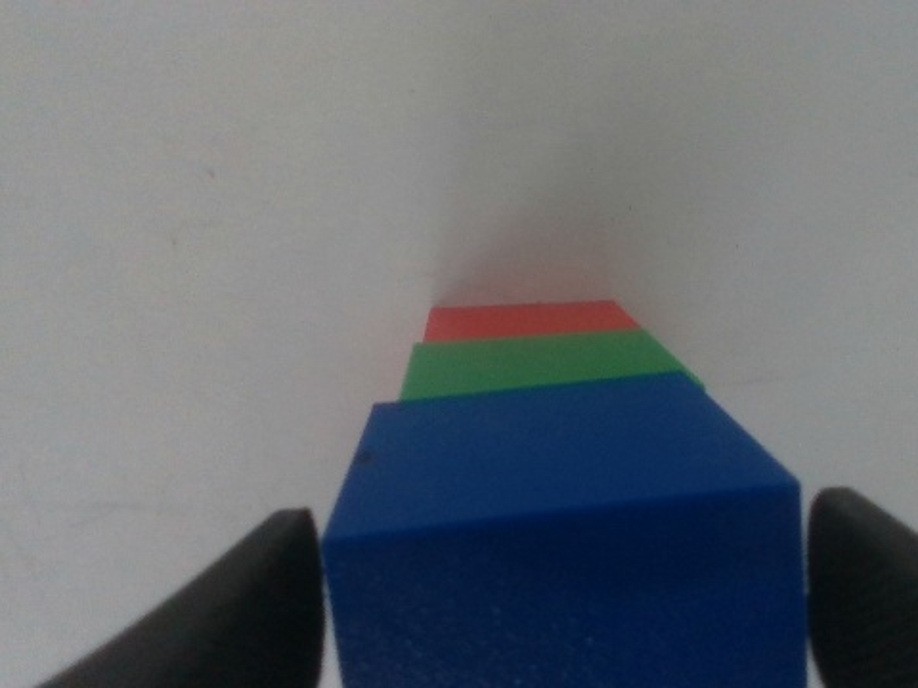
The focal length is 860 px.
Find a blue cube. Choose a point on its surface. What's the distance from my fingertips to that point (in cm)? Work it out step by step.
Where the fingertips would meet: pixel (585, 556), depth: about 11.9 cm
Blue cube: pixel (563, 532), depth: about 10.1 cm
Forward = object depth - fingertip depth = 10.1 - 11.9 = -1.8 cm
Right of the fingertips: about -0.3 cm
Down from the fingertips: about -0.7 cm
Distance = sqrt(forward^2 + right^2 + down^2) = sqrt((-1.8)^2 + (-0.3)^2 + (-0.7)^2) = 2.0 cm
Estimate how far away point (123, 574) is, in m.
0.228
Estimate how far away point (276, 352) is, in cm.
22.0
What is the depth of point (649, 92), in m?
0.217
